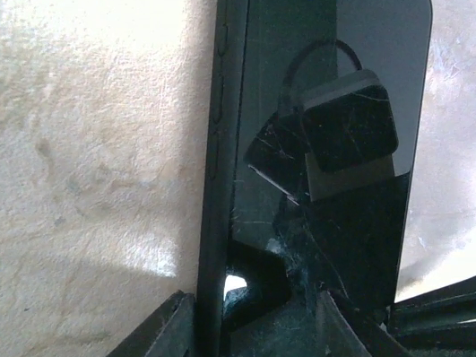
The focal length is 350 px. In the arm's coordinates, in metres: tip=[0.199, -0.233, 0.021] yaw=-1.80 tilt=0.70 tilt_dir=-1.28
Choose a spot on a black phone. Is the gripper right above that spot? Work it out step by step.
Black phone: at (320, 51)
Going straight down, the gripper lands at: (246, 305)
Gap right in the image: about 0.026 m
Gap up in the image: about 0.072 m
Image right, in the arm's axes = (cos(yaw), sin(yaw)) = (cos(-1.80), sin(-1.80)) = (-0.227, -0.974)
Image up, in the arm's axes = (-sin(yaw), cos(yaw)) = (0.974, -0.227)
Move = gap right * image right + gap up * image up = 0.026 * (-0.227, -0.974) + 0.072 * (0.974, -0.227) = (0.064, -0.042) m
New position = tip + move = (0.199, -0.233) + (0.064, -0.042) = (0.263, -0.275) m
Length of the move = sqrt(0.064^2 + (-0.042)^2) = 0.077 m
Lined up (within 0.02 m)? 0.077 >= 0.02, so no
